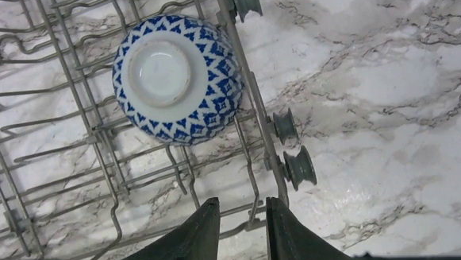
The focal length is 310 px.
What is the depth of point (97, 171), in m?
0.315
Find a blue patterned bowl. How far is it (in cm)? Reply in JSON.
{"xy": [178, 83], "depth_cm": 23.2}
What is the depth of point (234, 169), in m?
0.309
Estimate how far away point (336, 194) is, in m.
0.307
